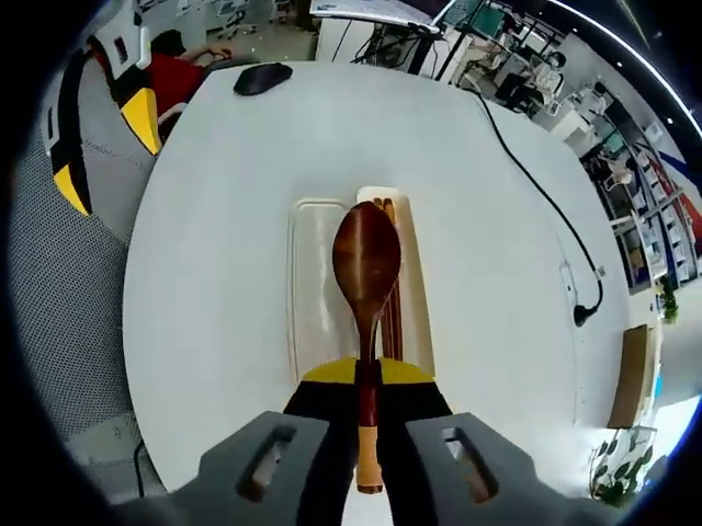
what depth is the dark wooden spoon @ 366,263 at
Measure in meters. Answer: Around 0.131 m.
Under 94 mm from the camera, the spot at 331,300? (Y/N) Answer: N.
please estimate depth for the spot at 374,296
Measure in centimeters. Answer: Around 12.8 cm.
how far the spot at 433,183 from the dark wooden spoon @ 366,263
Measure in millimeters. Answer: Around 176 mm.
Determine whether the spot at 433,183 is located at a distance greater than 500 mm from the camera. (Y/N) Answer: N.
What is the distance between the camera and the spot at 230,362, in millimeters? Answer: Around 148 mm.
